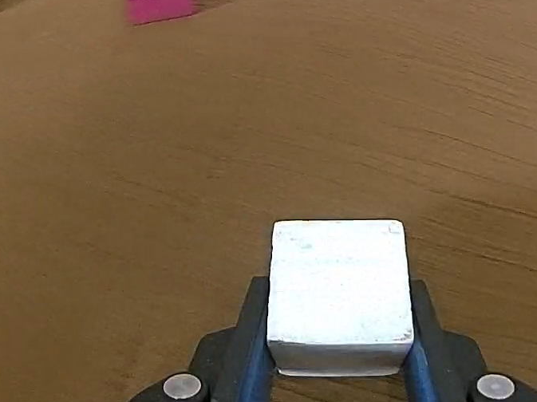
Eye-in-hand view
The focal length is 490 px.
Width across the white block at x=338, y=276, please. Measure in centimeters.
3

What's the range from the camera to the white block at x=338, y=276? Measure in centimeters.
10

